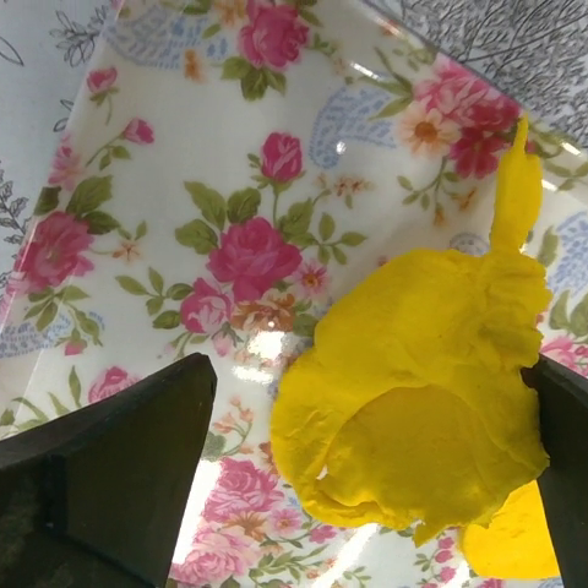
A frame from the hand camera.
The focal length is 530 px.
Q1. Determine whether the dough lies to the left or right of the gripper fingers in image coordinates.
A1. right

Q2. The gripper should back off from the floral tray at pixel (210, 147); which way should it move sideways?
A2. right

Q3. moving the gripper 6.8 centimeters forward: do the fingertips end up short of the floral tray at pixel (210, 147)?
A3. nope

Q4. In this photo, would you say the dough is down or up from the floral tray at pixel (210, 147)?
A4. down

